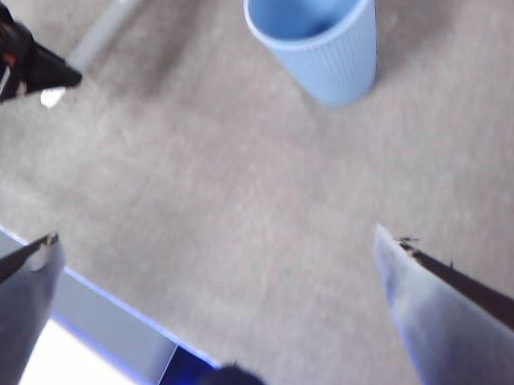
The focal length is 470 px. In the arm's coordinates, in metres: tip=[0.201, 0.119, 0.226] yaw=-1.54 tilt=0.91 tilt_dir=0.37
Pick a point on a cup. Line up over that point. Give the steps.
Cup: at (314, 15)
Going straight down, the gripper lands at: (347, 332)
Error right in the picture ≈ 0.009 m (measured parallel to the ground, though from here the point appears left of the landing spot)
Error up in the picture ≈ 0.226 m
Picture right, in the arm's axes = (cos(yaw), sin(yaw)) = (cos(-1.54), sin(-1.54)) = (0.031, -1.000)
Picture up, in the arm's axes = (-sin(yaw), cos(yaw)) = (1.000, 0.031)
Move = error right × picture right + error up × picture up = 0.009 × (0.031, -1.000) + 0.226 × (1.000, 0.031) = (0.226, -0.002) m
New position = tip + move = (0.201, 0.119) + (0.226, -0.002) = (0.427, 0.117) m
Distance to move = √(0.226² + (-0.002)²) = 0.226 m
Already lined up (within 0.02 m)? 0.226 ≥ 0.02, so no
